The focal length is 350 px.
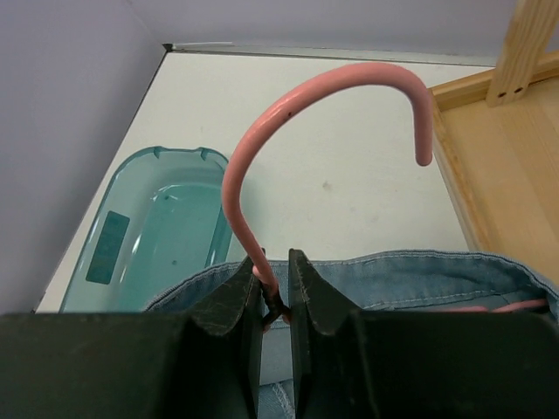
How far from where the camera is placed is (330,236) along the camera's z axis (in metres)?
0.530

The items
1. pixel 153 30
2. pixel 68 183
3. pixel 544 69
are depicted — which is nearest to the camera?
pixel 544 69

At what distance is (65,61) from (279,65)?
0.419m

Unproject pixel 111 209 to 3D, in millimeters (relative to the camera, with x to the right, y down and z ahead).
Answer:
(-293, 1, 603)

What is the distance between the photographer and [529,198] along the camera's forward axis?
455 mm

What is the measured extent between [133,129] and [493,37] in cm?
71.2

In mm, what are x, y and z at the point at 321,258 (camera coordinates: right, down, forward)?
(67, 76, 522)

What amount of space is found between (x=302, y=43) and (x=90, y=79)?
1.487 ft

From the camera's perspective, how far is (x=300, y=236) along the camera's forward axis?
546 mm

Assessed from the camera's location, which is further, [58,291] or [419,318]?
[58,291]

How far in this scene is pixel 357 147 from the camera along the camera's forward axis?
572 mm

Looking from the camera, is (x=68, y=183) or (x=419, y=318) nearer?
(x=419, y=318)

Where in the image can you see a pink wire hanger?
[263, 114]

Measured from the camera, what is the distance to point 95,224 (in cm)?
58.4

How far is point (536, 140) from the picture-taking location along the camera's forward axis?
0.479 meters

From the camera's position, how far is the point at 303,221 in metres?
0.554

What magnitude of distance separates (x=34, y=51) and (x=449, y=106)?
2.369 ft

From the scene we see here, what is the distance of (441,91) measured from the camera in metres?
0.503
